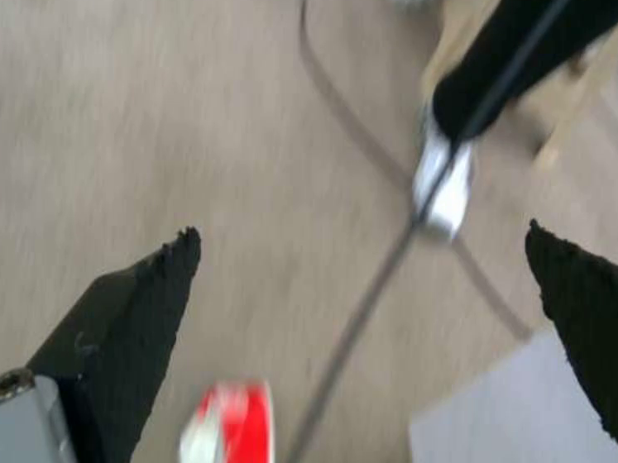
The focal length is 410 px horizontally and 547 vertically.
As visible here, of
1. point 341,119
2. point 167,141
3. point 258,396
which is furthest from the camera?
point 341,119

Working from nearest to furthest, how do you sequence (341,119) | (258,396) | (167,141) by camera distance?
(258,396)
(167,141)
(341,119)

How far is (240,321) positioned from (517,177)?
668 millimetres

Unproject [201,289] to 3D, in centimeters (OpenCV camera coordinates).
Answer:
(-13.2, 5.4, 50.4)

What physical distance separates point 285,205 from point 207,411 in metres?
0.257

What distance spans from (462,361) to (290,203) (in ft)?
1.046

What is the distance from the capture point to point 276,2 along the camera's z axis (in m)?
0.788

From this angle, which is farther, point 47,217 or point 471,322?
point 471,322

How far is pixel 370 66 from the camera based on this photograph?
0.815 meters

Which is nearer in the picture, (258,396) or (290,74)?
(258,396)

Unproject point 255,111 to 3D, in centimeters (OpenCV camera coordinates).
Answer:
(-8.5, -14.4, 65.5)

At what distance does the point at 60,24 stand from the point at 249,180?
30.5cm

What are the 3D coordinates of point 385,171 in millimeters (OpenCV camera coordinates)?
(135, -79, 706)

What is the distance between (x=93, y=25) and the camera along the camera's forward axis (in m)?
0.609

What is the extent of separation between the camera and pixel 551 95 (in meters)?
0.881

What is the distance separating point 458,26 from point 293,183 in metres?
0.434

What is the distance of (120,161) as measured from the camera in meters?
0.535

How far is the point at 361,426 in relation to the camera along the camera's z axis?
503 millimetres

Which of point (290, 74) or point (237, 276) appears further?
point (290, 74)

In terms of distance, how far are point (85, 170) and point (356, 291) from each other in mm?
372

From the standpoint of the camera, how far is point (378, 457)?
49.5 cm

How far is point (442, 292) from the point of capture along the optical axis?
641mm

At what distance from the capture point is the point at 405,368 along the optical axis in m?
0.561
